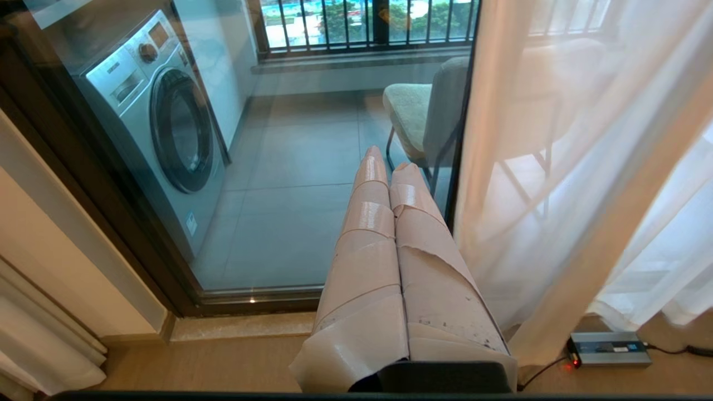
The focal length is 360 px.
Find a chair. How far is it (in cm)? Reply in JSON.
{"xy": [418, 117], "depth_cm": 79.9}
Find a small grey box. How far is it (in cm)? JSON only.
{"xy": [610, 349], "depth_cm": 116.4}
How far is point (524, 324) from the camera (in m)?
1.09
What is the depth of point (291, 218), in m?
1.04
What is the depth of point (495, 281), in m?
0.94
